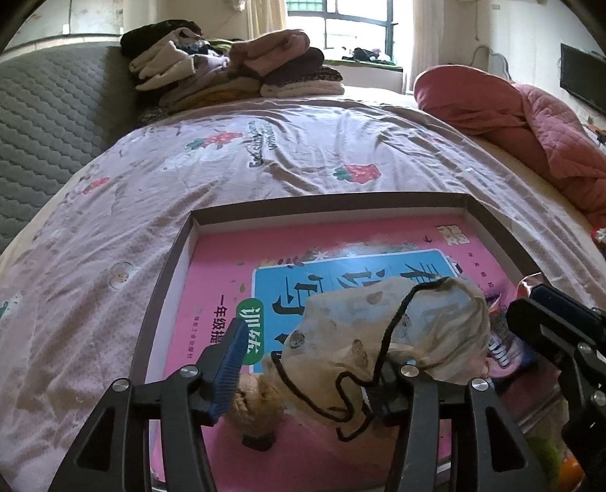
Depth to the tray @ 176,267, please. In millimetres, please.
roughly 176 mm
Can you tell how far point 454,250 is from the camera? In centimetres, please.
roughly 20.3 cm
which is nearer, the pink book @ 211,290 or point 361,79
the pink book @ 211,290
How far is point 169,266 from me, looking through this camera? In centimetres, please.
roughly 16.6 cm
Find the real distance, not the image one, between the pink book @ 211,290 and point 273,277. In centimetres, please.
roughly 5.1 cm
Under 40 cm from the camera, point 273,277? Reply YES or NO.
YES
